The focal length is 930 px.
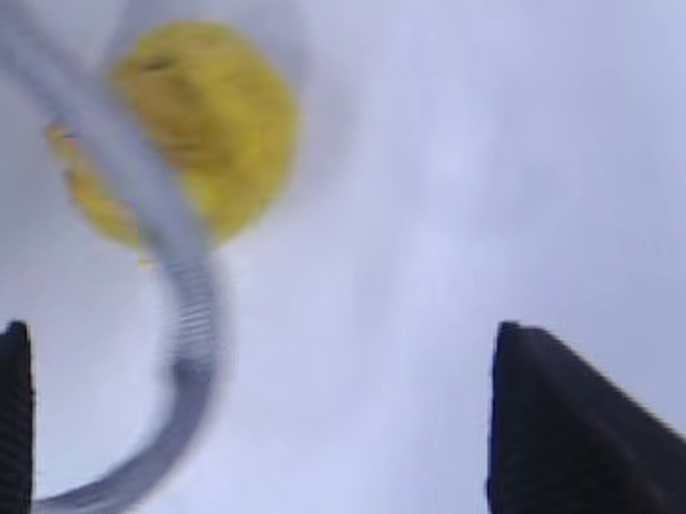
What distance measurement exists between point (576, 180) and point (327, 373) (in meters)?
0.105

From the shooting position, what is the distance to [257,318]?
1.081ft

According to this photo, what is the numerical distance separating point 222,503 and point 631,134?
186 millimetres

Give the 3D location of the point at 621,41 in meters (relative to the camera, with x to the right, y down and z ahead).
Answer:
(0.091, -0.071, 0.314)

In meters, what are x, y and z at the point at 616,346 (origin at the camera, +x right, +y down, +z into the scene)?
(0.087, 0.028, 0.315)

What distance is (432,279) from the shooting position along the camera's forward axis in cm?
32.2

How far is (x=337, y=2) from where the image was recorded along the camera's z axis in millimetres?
326

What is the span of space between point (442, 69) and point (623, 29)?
0.059m

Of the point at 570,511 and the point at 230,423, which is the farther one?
the point at 230,423

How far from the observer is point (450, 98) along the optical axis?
1.052 ft

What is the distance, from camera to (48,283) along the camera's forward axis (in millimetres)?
340

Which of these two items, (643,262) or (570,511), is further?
(643,262)

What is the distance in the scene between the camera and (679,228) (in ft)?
1.023

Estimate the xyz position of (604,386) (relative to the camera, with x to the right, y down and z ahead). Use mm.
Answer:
(28, 14, 104)

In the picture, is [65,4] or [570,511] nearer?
[570,511]

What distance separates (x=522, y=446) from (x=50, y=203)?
26.7cm

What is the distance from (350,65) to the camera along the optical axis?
0.325m

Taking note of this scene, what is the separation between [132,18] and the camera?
1.097 feet

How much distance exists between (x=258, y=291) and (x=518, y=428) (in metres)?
0.225

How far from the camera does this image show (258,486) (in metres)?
0.330

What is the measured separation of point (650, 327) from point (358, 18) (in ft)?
0.462
